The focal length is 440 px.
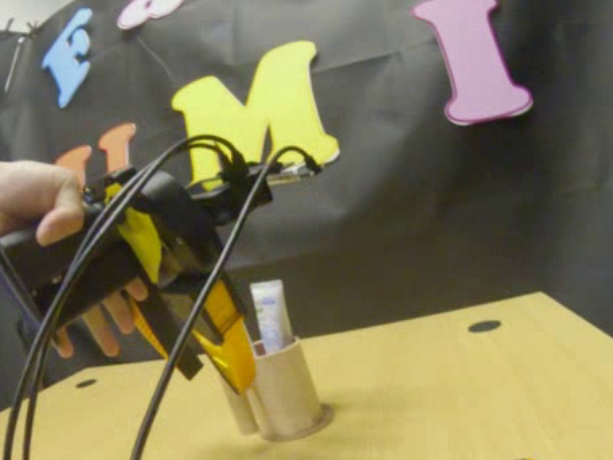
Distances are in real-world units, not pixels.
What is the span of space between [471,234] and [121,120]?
0.93m

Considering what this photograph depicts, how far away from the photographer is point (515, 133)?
0.69 metres

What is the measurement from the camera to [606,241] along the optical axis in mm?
633

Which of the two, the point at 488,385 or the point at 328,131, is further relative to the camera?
the point at 328,131

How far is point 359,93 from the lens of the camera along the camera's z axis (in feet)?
2.65

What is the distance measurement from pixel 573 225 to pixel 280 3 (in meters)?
0.87

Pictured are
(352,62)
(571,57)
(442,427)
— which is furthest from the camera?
(352,62)

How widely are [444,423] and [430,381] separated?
108 mm

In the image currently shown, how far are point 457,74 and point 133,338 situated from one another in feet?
3.08

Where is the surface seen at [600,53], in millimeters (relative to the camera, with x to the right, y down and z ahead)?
(523, -414, 624)

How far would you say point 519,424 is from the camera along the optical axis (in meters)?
0.29

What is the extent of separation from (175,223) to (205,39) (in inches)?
36.43

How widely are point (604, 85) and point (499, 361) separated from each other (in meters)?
0.62

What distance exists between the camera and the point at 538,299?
2.183 feet

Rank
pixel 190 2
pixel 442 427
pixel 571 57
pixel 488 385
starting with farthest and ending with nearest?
pixel 190 2 > pixel 571 57 > pixel 488 385 > pixel 442 427

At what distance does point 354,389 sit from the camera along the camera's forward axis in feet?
1.54

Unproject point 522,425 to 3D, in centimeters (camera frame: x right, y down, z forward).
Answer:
(16.9, 17.9, 28.4)

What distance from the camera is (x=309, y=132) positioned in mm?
846

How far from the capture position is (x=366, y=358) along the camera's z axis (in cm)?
58.3

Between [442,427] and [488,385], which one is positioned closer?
[442,427]

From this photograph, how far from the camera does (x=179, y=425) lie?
468 mm

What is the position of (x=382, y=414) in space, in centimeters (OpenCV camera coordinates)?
(6.8, 20.4, 38.2)
